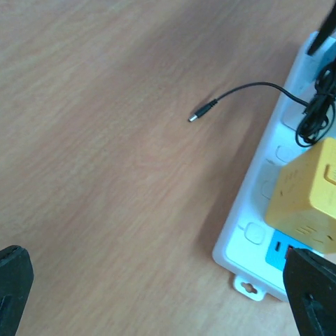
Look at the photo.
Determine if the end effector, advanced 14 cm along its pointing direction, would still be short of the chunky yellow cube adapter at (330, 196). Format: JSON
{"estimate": false}

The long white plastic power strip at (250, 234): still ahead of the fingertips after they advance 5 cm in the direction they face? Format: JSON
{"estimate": true}

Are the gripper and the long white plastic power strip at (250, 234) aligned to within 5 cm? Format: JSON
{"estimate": false}

